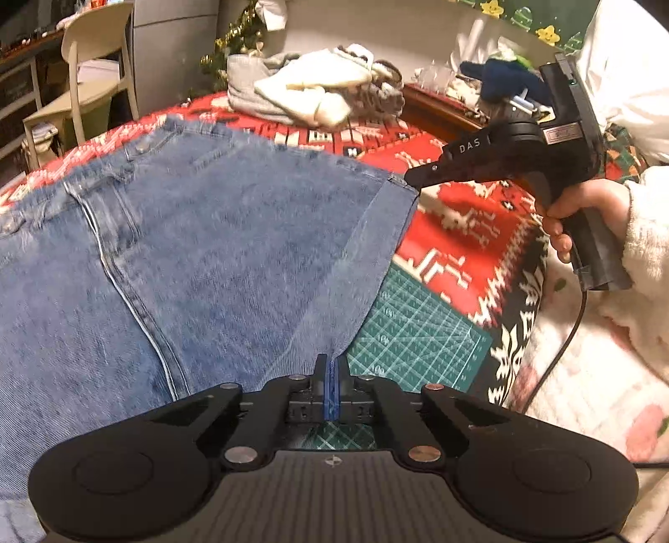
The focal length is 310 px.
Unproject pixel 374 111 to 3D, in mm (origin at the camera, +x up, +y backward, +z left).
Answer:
(284, -431, -63)

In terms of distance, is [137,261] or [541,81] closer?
[137,261]

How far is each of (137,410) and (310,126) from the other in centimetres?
39.3

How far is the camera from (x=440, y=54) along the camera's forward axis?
32.42 inches

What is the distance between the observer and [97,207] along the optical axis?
8.20 inches

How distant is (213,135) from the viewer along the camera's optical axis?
0.309m

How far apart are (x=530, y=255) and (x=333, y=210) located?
222 mm

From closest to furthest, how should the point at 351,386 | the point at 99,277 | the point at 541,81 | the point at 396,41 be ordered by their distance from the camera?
the point at 351,386 → the point at 99,277 → the point at 541,81 → the point at 396,41

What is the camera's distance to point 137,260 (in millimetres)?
185

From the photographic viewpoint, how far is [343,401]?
102mm

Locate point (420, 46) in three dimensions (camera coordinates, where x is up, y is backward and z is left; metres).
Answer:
(0.898, -0.848, -0.316)

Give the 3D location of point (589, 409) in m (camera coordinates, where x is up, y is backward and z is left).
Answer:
(-0.099, -0.182, -0.216)

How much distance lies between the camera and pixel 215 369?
0.157 meters

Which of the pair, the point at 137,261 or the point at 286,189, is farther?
the point at 286,189

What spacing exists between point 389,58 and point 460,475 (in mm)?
1324

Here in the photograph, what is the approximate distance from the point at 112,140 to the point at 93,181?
0.151 meters

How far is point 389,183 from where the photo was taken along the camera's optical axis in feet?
0.981

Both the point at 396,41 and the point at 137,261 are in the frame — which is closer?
the point at 137,261

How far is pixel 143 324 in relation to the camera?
160 millimetres

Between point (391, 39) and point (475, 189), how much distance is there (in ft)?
3.233

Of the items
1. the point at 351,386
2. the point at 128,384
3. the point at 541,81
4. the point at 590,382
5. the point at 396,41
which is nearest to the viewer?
the point at 351,386

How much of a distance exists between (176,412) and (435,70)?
919 millimetres

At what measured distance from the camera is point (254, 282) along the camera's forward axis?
0.644ft
